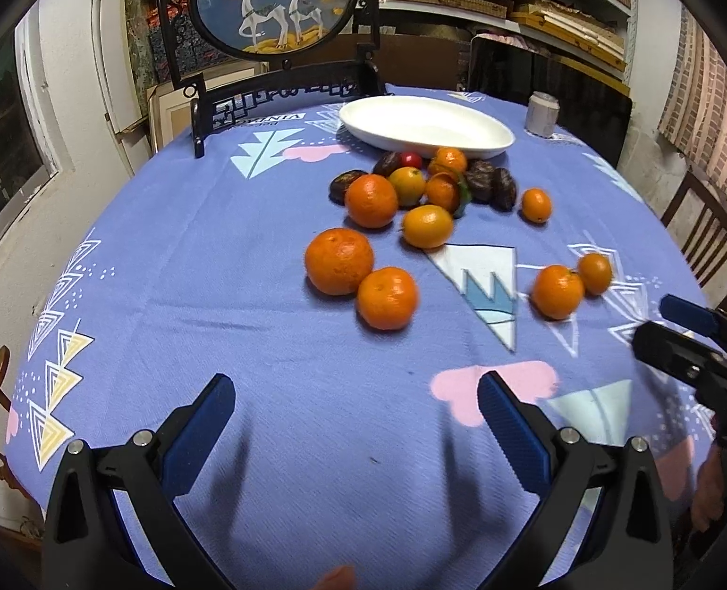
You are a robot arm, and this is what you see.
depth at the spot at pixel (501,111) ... 20.6in.
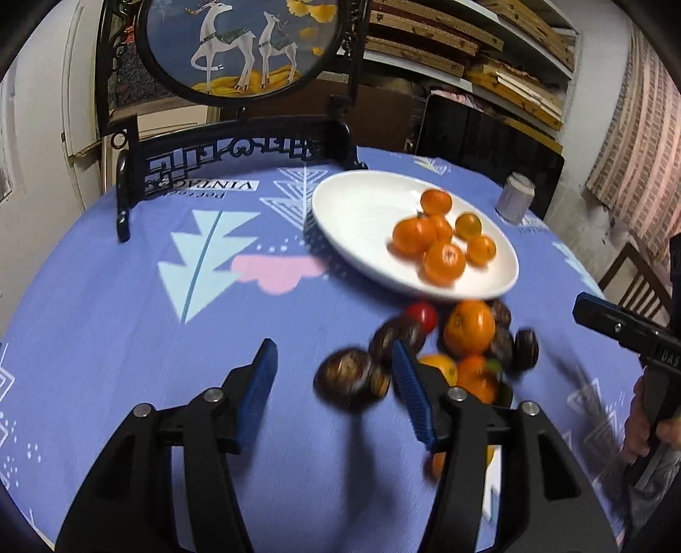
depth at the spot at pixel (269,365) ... 4.3in.
